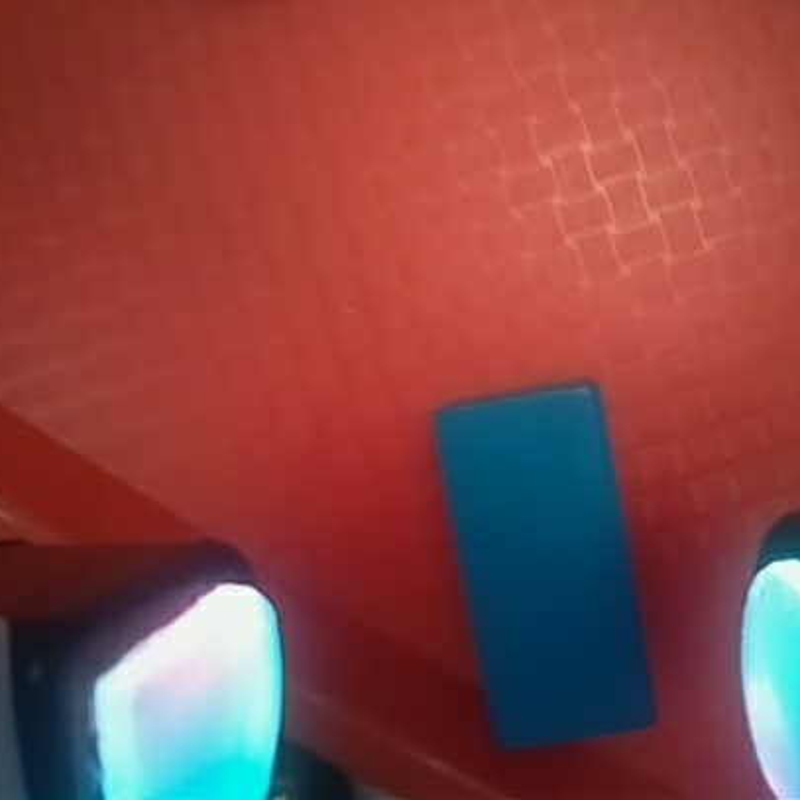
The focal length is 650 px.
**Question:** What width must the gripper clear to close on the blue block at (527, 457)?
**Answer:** 2.8 cm

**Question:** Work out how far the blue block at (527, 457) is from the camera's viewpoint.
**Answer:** 11.0 cm

